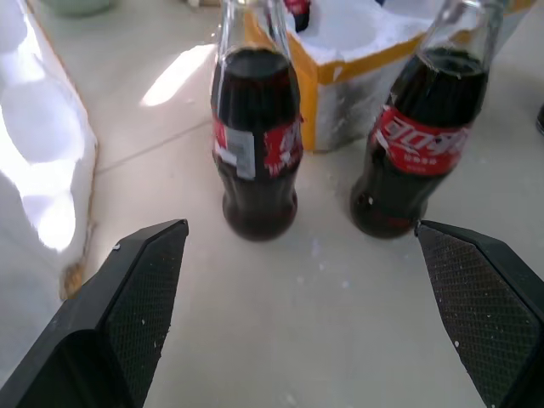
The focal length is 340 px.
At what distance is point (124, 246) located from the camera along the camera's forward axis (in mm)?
76

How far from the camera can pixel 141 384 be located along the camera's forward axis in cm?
6.7

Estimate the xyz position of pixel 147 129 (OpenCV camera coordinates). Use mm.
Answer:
(-122, -74, 326)

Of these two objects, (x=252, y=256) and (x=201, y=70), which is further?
(x=201, y=70)

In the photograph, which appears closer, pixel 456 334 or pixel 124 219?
pixel 456 334

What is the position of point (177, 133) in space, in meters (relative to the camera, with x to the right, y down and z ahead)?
(-0.092, -0.070, 0.323)

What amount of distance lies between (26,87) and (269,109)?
0.585ft

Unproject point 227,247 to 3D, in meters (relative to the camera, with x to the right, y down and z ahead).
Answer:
(-0.033, 0.031, 0.248)

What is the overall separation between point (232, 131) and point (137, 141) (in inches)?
6.90

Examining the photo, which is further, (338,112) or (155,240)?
(338,112)

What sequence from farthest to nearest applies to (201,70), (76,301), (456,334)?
(201,70) > (456,334) > (76,301)

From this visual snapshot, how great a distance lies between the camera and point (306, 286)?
230 mm

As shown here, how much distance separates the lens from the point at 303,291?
0.746 ft

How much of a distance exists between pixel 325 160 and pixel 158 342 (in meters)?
0.244

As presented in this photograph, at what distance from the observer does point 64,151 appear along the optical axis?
9.85 inches

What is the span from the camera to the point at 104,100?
0.350 m

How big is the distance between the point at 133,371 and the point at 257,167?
0.141 meters

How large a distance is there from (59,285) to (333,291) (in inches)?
7.06

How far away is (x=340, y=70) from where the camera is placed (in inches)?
9.50

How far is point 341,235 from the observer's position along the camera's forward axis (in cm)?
25.4

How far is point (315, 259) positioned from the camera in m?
0.242

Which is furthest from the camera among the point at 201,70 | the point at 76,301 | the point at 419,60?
the point at 201,70
